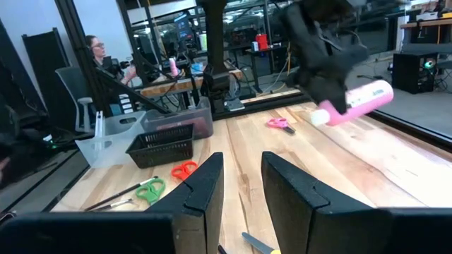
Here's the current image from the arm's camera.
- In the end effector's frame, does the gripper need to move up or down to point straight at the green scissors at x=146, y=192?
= down
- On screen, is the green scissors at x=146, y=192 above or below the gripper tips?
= Below
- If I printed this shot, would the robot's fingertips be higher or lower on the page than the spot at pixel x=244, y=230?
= Higher
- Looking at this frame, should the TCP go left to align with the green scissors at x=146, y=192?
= Yes
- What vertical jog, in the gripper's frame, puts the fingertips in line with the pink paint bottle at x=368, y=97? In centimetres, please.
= down: 4.2
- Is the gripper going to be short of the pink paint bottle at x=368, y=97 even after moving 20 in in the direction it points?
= No
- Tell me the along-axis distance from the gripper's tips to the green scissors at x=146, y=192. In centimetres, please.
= 26.1
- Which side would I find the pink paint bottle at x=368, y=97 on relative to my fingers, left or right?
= right
